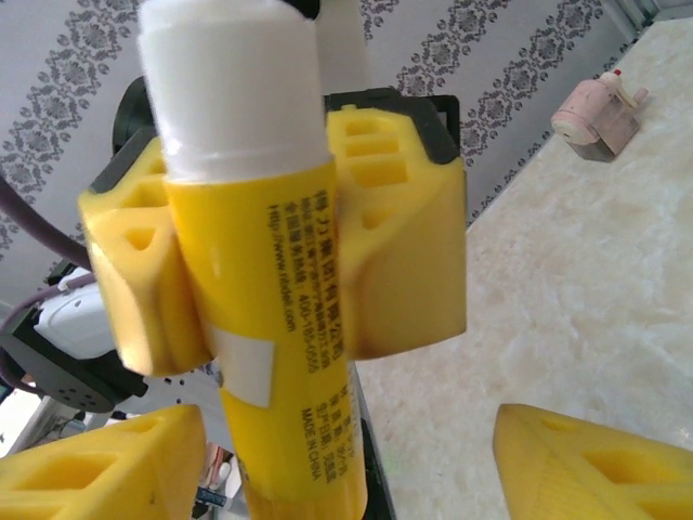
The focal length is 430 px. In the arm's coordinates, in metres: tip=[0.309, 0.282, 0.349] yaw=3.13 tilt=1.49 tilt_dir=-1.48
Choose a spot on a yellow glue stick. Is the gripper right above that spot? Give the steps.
Yellow glue stick: at (230, 64)
Where the gripper would land: below the image
Gap right in the image ≈ 0.045 m
Gap up in the image ≈ -0.002 m
Image right, in the arm's axes = (cos(yaw), sin(yaw)) = (cos(3.13), sin(3.13)) = (-1.000, 0.012)
Image up, in the arm's axes = (-sin(yaw), cos(yaw)) = (-0.012, -1.000)
Move = gap right × image right + gap up × image up = 0.045 × (-1.000, 0.012) + (-0.002) × (-0.012, -1.000) = (-0.045, 0.003) m
Goal = tip + move = (0.309, 0.282) + (-0.045, 0.003) = (0.264, 0.285) m
Length of the move = √((-0.045)² + 0.003²) = 0.045 m
Lined up (within 0.02 m)? 0.045 ≥ 0.02, so no
